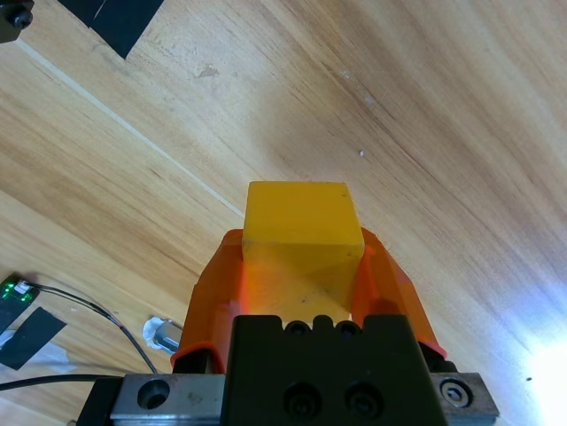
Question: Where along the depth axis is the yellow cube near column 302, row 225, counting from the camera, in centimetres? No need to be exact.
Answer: 12 centimetres.

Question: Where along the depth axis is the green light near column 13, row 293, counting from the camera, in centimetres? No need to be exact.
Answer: 24 centimetres.

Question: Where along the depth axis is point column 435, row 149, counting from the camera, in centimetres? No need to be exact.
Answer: 20 centimetres.

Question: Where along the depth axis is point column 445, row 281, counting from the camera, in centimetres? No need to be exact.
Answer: 25 centimetres.

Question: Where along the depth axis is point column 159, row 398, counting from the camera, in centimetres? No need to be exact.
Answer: 8 centimetres.

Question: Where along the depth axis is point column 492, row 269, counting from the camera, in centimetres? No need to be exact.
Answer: 24 centimetres.

